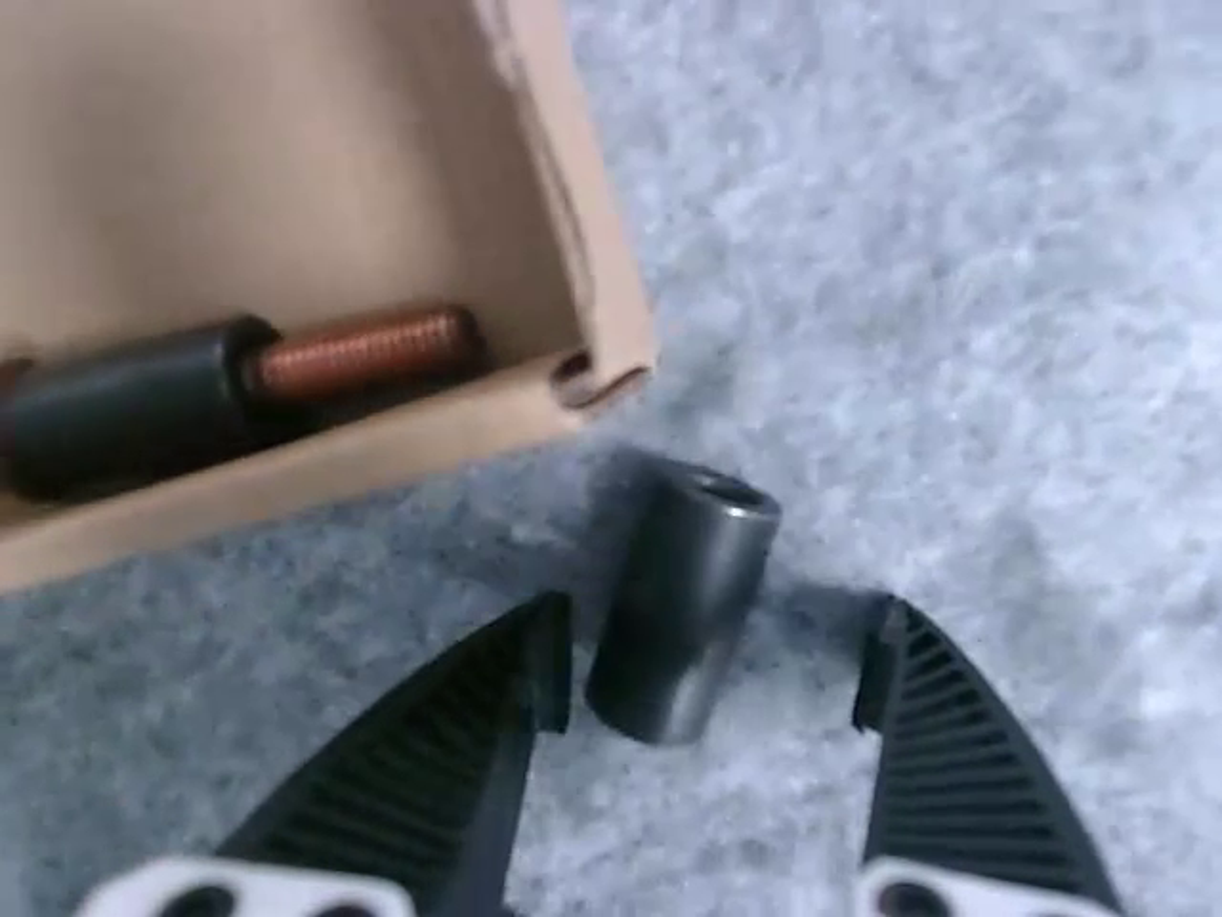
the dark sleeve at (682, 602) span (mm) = 38
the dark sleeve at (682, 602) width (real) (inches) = 0.7
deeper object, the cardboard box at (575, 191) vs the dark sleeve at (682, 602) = dark sleeve
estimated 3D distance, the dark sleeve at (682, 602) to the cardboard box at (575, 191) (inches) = 2.3
